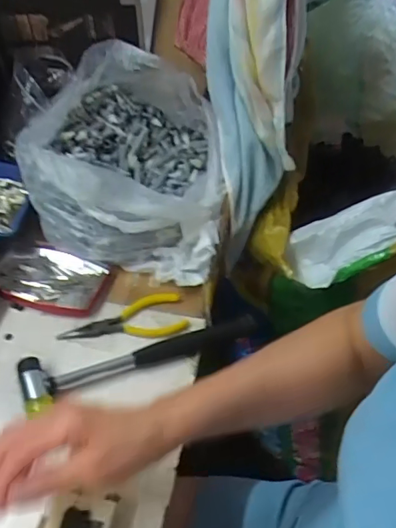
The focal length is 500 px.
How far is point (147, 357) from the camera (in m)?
0.475
